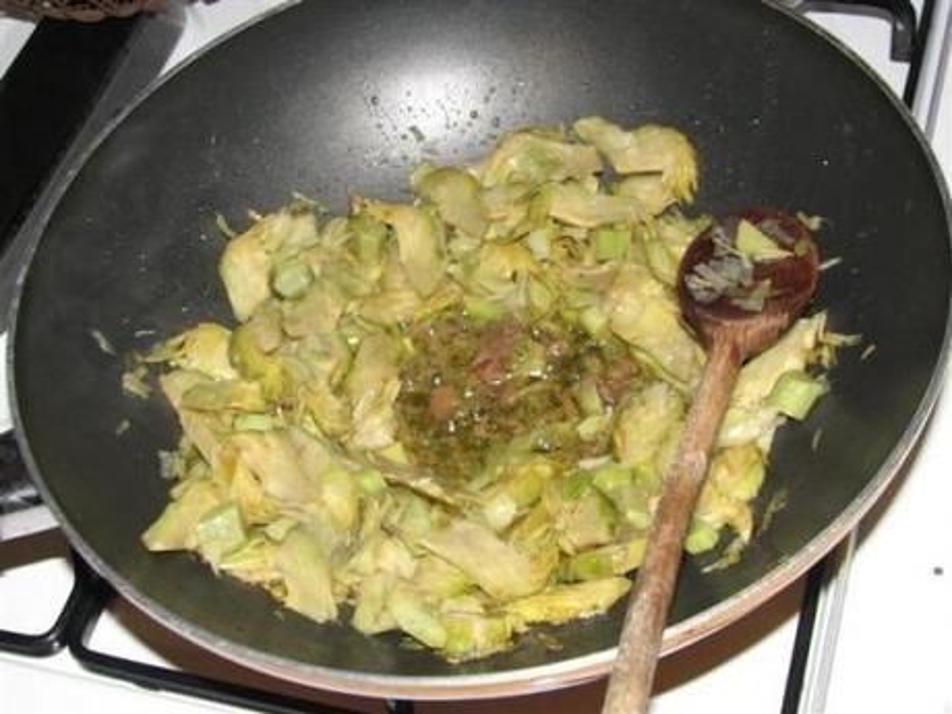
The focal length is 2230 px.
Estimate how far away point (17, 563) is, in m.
0.67
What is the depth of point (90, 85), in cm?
74.5
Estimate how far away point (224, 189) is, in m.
0.72
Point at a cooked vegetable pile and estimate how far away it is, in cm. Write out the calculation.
Pixel: (466, 392)
Edge pixels: (150, 528), (820, 317)
Apparent size = √((820 - 150)² + (528 - 317)²) = 702 px
Physical size ≈ 21.2 cm
Depth = focal length · physical size / apparent size = 2230 · 21.2 / 702 = 67.3 cm
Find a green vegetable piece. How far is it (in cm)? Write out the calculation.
Pixel: (489, 559)
Edge pixels: (429, 534), (545, 582)
Apparent size = √((545 - 429)² + (582 - 534)²) = 126 px
Physical size ≈ 3.5 cm
Depth = focal length · physical size / apparent size = 2230 · 3.5 / 126 = 61.9 cm
